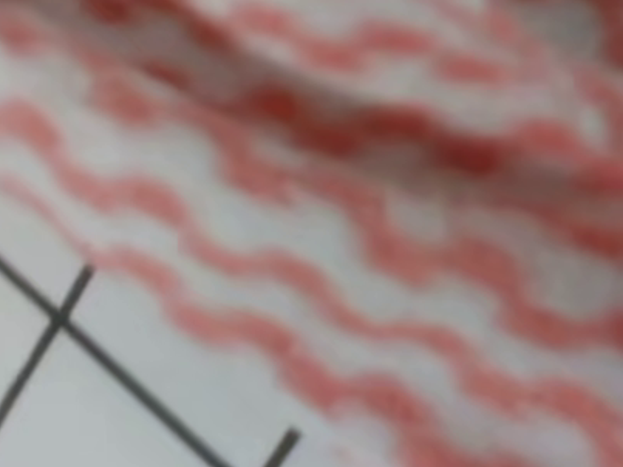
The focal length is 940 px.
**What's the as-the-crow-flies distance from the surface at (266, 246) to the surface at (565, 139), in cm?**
4.8 cm

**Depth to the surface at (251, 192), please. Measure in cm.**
15.0 cm

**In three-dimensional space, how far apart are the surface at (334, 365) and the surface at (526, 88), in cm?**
5.1 cm

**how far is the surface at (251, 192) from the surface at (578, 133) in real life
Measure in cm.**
5.1 cm

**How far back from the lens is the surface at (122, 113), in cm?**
15.8 cm

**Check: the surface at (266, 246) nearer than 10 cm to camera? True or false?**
false

